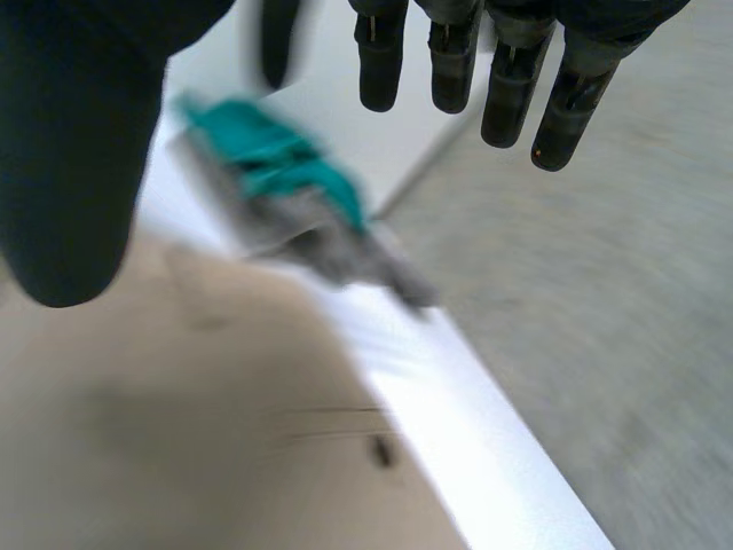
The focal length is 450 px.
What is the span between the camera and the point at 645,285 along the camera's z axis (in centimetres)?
58.7

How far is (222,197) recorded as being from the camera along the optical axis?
1.611ft

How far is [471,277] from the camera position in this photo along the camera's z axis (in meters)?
0.772

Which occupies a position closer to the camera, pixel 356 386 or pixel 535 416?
pixel 356 386

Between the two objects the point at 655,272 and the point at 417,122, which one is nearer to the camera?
the point at 655,272

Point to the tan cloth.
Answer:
(171, 423)

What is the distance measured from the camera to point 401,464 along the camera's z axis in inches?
13.78

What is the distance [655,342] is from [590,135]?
332 mm

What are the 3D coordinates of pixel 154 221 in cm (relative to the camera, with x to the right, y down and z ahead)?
(-17.8, -4.2, 38.3)

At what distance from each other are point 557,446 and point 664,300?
23.4 cm

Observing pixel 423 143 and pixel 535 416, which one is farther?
pixel 423 143

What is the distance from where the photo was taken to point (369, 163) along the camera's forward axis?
2.878 feet

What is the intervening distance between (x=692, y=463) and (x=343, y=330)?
0.422m

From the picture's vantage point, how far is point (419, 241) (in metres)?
0.878

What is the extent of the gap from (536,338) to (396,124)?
1.512 ft

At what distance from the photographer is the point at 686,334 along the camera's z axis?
540 mm

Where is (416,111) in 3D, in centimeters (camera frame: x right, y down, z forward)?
(10.1, -30.1, 84.9)

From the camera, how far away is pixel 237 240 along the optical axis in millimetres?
447
